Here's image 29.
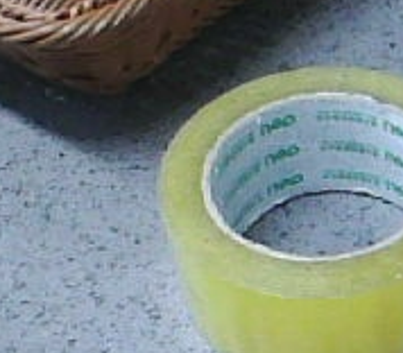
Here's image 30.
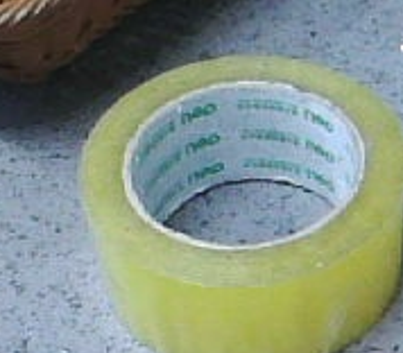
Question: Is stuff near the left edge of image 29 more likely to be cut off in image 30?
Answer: yes

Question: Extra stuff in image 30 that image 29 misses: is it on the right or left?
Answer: right

